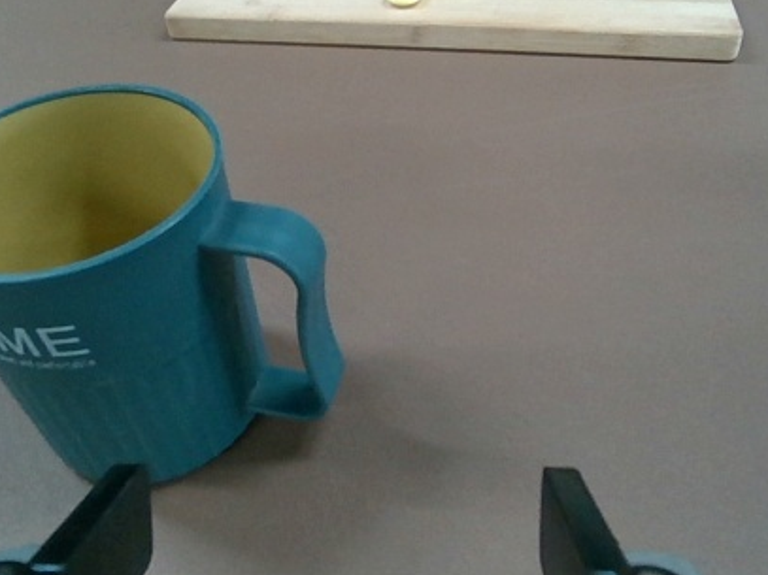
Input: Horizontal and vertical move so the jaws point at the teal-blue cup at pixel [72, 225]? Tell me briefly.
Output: Approximately 94 millimetres to the left and 60 millimetres up.
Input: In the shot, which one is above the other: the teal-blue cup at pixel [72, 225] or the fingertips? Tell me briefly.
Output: The teal-blue cup at pixel [72, 225] appears above the fingertips in the shot.
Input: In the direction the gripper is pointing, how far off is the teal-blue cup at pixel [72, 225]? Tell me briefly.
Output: Estimated 79 millimetres.
